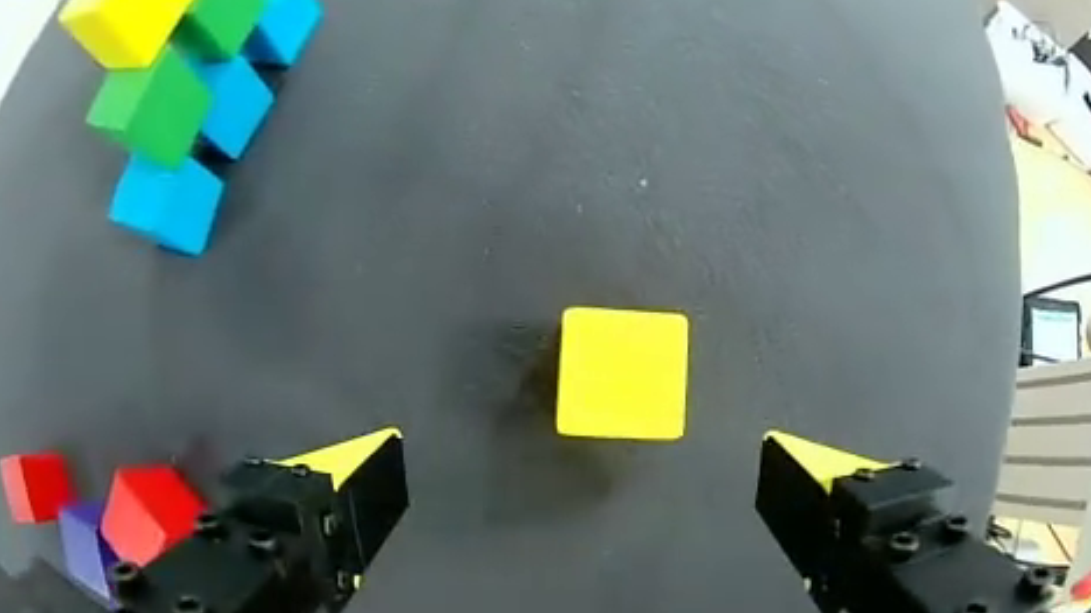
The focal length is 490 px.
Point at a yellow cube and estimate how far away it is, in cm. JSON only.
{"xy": [621, 367], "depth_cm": 11.1}
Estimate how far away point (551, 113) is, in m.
0.163
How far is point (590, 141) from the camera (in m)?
0.161
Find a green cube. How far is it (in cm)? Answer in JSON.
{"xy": [171, 115], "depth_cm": 10.7}
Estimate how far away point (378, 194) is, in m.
0.151
